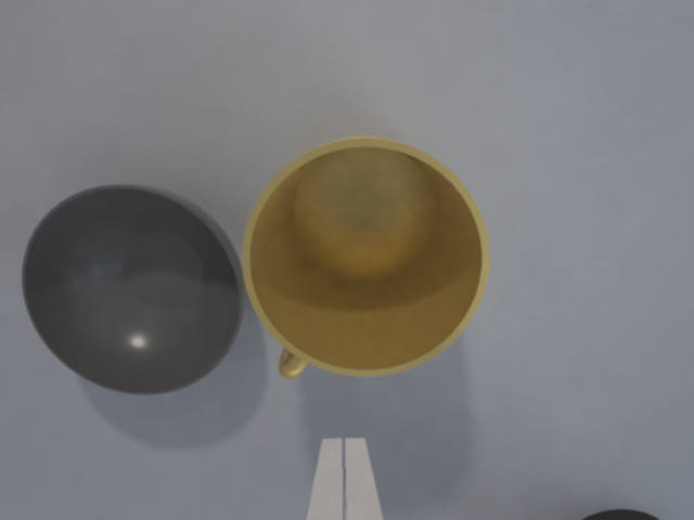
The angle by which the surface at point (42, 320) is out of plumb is 4°.
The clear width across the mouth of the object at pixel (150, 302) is 0.11 m.
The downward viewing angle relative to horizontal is 74°.
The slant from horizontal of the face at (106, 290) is 31°.
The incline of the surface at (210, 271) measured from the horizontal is 29°.
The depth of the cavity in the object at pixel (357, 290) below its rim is 0.10 m.
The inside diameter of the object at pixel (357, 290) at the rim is 0.09 m.
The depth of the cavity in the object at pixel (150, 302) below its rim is 0.04 m.
